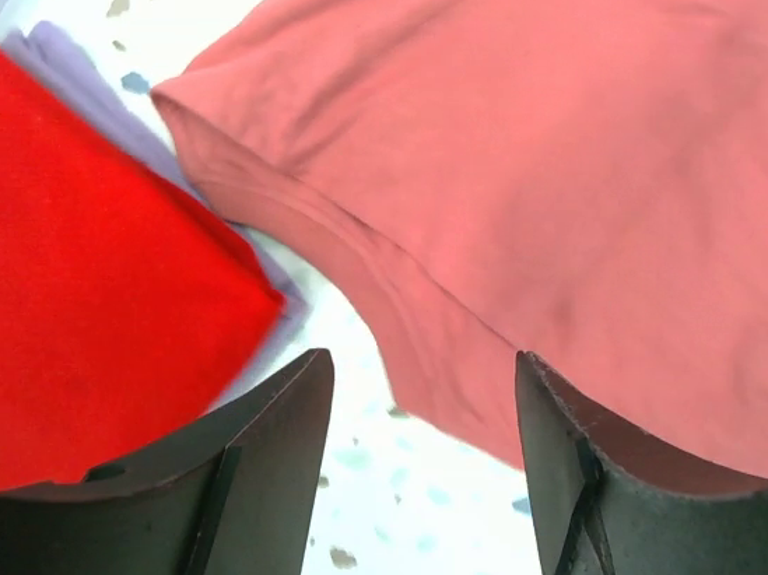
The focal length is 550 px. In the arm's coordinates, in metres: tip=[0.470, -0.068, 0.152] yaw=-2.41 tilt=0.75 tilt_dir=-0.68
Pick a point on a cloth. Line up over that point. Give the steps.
Cloth: at (593, 151)
Going straight down, the gripper lands at: (472, 289)
Offset right in the picture ≈ 0.061 m
Offset up in the picture ≈ 0.073 m
Picture right, in the arm's axes = (cos(yaw), sin(yaw)) = (cos(-2.41), sin(-2.41)) = (-0.744, -0.668)
Picture up, in the arm's axes = (-sin(yaw), cos(yaw)) = (0.668, -0.744)
Move = offset right · picture right + offset up · picture up = 0.061 · (-0.744, -0.668) + 0.073 · (0.668, -0.744) = (0.003, -0.095) m
Goal = tip + move = (0.470, -0.068) + (0.003, -0.095) = (0.473, -0.163) m
Length of the move = √(0.003² + (-0.095)²) = 0.095 m
Already lined up (within 0.02 m)? 0.095 ≥ 0.02, so no
